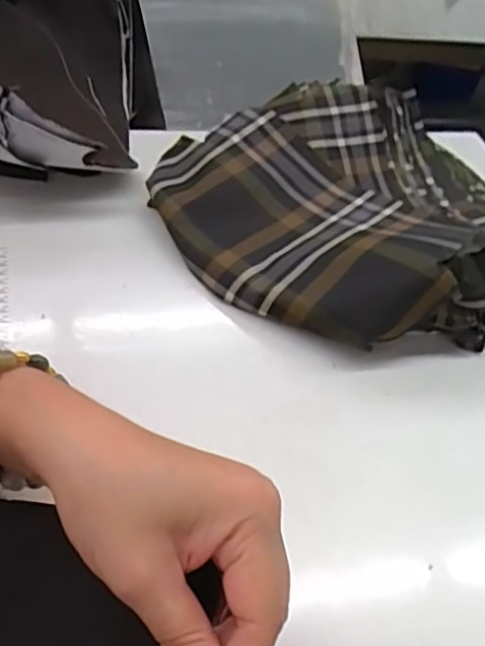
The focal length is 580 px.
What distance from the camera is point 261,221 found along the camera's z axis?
0.48 metres

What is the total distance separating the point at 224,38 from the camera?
0.80 metres

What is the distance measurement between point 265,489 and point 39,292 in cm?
27.7

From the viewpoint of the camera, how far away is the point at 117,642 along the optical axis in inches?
8.57

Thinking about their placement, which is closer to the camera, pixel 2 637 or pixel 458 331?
pixel 2 637

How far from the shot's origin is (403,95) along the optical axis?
1.905 ft

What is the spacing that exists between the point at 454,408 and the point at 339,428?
0.09 meters

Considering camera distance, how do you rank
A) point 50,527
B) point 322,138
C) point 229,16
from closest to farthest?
point 50,527 → point 322,138 → point 229,16

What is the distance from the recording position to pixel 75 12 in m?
0.65

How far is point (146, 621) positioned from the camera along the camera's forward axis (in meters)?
0.20

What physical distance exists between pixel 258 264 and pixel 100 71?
0.31 metres

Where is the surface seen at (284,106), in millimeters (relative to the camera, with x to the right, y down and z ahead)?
(32, -174, 544)

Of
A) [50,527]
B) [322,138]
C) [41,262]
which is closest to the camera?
[50,527]

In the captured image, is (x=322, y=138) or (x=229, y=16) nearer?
(x=322, y=138)

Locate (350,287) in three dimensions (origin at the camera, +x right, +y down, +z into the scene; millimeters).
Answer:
(73, -20, 427)

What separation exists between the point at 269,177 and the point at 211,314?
0.14 metres

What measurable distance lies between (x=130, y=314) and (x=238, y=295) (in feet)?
0.26

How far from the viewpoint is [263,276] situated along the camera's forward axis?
44.6 cm

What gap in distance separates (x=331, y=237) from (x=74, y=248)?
0.645 feet

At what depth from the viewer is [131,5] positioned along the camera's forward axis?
2.255 ft

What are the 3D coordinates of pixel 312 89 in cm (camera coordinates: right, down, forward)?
(5.6, -19.2, 55.9)

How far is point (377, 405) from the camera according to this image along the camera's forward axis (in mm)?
413

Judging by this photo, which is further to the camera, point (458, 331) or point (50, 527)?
point (458, 331)
